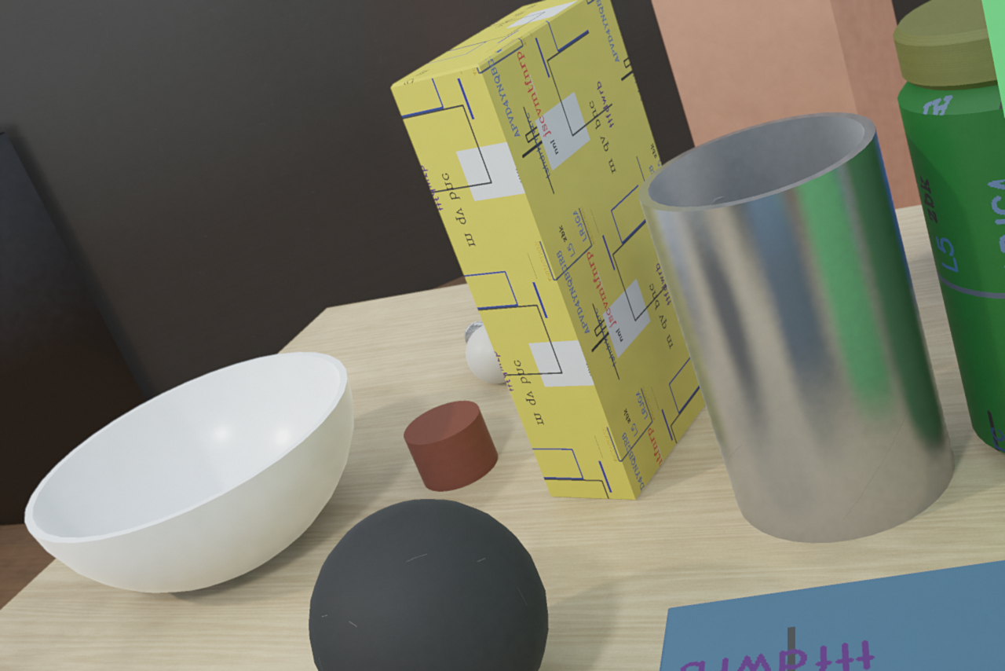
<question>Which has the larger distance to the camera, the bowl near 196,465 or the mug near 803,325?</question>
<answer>the bowl</answer>
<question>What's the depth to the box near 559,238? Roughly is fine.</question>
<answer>39 cm</answer>
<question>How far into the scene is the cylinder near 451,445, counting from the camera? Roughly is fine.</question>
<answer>46 cm</answer>
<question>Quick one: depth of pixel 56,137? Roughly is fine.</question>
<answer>335 cm</answer>
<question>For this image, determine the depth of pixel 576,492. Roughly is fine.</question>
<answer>43 cm</answer>
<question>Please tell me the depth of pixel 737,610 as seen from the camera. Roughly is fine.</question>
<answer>25 cm</answer>
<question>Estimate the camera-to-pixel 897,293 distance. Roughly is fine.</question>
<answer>34 cm</answer>
